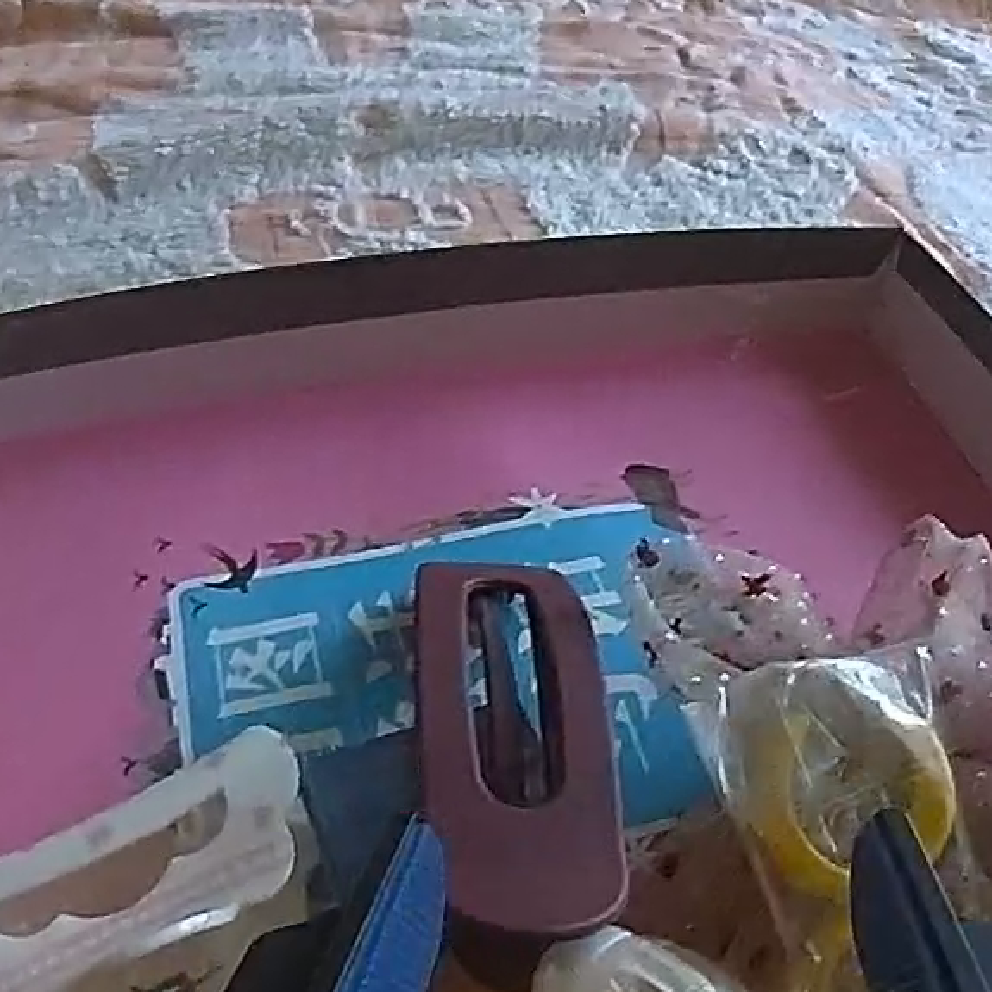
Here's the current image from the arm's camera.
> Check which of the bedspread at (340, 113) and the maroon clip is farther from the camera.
the bedspread
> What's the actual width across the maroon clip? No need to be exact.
about 3cm
